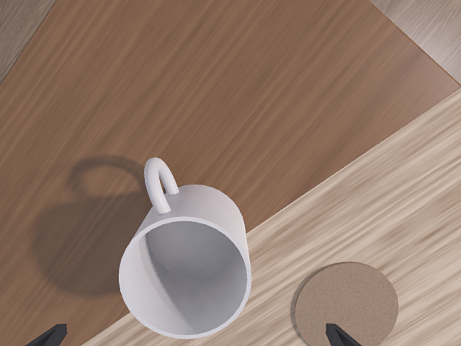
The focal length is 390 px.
the mug lateral side vs the fingertips	left
lateral move to align with the surface at (287, 275) (meters)	right 0.07
the surface at (233, 193) relative to gripper (meters)	right 0.02, up 0.01, forward 0.21
gripper lateral delta to the coaster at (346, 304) (meters)	right 0.12
gripper lateral delta to the surface at (427, 181) (meters)	right 0.19
the coaster forward separation from the gripper tips along the approach axis (meters)	0.21
